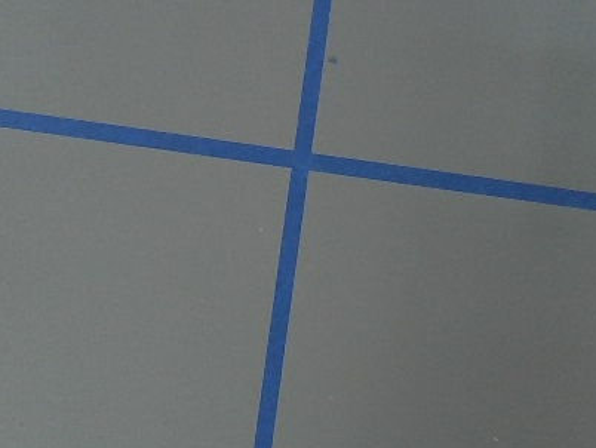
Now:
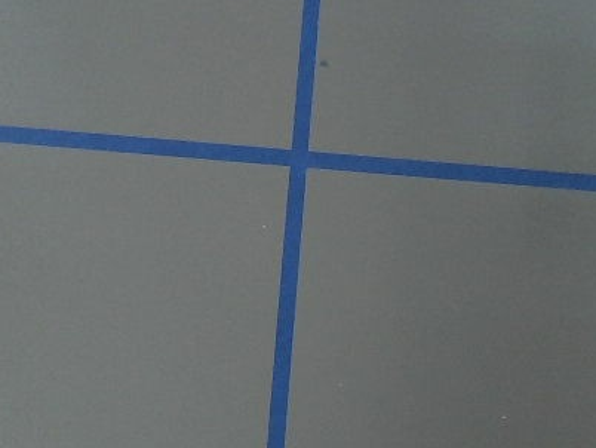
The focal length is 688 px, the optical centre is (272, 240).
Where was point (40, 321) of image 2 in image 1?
[23, 316]
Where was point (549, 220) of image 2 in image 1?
[556, 239]
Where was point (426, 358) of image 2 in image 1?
[419, 374]
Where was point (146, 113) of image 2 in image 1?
[142, 103]
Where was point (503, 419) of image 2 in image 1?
[494, 440]
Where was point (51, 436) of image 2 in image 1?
[30, 435]
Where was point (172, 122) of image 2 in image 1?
[170, 114]
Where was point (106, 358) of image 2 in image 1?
[89, 357]
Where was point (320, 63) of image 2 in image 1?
[330, 59]
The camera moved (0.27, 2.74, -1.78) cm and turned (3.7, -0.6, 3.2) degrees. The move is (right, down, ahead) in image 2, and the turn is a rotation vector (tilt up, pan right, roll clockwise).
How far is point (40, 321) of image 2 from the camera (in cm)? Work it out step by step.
Match in image 1: (23, 316)
Lens distortion: small
Without the rotation = (23, 316) rotated by (-3.7, 0.6, -3.2) degrees = (35, 375)
Shift in y = 375 - 321 = 54 px
Pixels from centre = 375 - 240 = 135 px
Depth = (focal length × move down - pixels from centre × move ahead) / shift = (688 × 2.74 - 135 × (-1.78)) / 54 = (1885.12 - (-240.3)) / 54 = 2125.42 / 54 = 39.4 cm
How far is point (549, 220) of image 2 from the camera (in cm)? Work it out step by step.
Match in image 1: (556, 239)
Lens distortion: small
Without the rotation = (556, 239) rotated by (-3.7, 0.6, -3.2) degrees = (566, 267)
Shift in y = 267 - 220 = 47 px
Pixels from centre = 267 - 240 = 27 px
Depth = (focal length × move down - pixels from centre × move ahead) / shift = (688 × 2.74 - 27 × (-1.78)) / 47 = (1885.12 - (-48.06)) / 47 = 1933.18 / 47 = 41.1 cm
